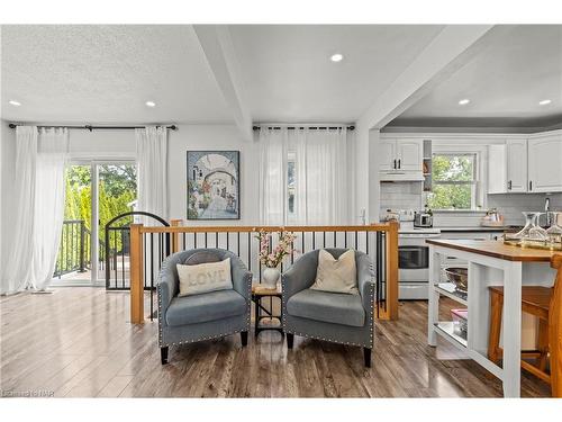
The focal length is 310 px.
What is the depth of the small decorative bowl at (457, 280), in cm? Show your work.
Endpoints: (459, 267), (459, 290)
True span ≈ 19.4 cm
Apparent span = 290 − 267 = 23 px
Distance = focal length × true span / apparent span = 310 × 19.4 / 23 = 261.5 cm
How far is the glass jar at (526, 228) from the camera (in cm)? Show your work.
Endpoints: (535, 211), (512, 241)
True span ≈ 28.2 cm
Apparent span = √((535 − 512)² + (241 − 211)²) = 38 px
Distance = focal length × true span / apparent span = 310 × 28.2 / 38 = 230.1 cm
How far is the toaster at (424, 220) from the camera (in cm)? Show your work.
Endpoints: (413, 220), (433, 220)
True span ≈ 29.1 cm
Apparent span = 433 − 413 = 20 px
Distance = focal length × true span / apparent span = 310 × 29.1 / 20 = 451.1 cm
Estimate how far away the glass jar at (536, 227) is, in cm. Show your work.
Endpoints: (535, 212), (538, 241)
True span ≈ 20.7 cm
Apparent span = √((538 − 535)² + (241 − 212)²) = 29 px
Distance = focal length × true span / apparent span = 310 × 20.7 / 29 = 221.3 cm
